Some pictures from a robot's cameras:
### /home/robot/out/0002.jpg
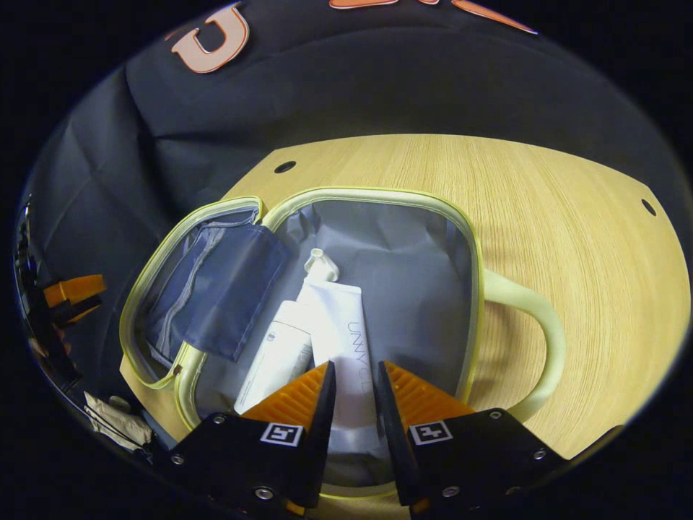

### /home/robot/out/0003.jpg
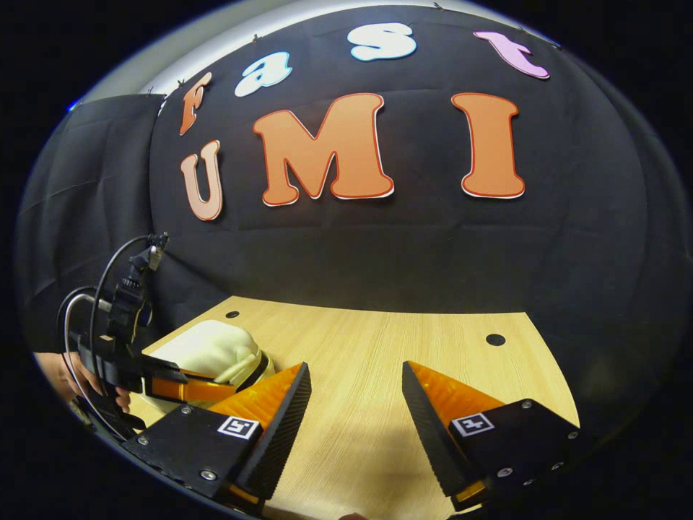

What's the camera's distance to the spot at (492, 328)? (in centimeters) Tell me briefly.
The depth at the spot at (492, 328) is 53.3cm.
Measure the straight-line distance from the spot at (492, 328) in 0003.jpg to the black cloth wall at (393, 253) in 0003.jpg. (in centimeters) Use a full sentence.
The spot at (492, 328) in 0003.jpg and the black cloth wall at (393, 253) in 0003.jpg are 37.7cm apart.
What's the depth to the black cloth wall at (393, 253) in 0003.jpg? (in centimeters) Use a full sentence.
The black cloth wall at (393, 253) in 0003.jpg has a depth from the camera of 59.3cm.
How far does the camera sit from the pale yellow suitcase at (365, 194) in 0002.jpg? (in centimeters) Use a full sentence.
Measured from the camera, the pale yellow suitcase at (365, 194) in 0002.jpg is 22.6cm away.
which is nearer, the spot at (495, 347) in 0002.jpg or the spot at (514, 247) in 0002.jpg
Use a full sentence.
Looking at the spot at (495, 347) in 0002.jpg and the spot at (514, 247) in 0002.jpg, what sits nearer the lens is the spot at (495, 347) in 0002.jpg.
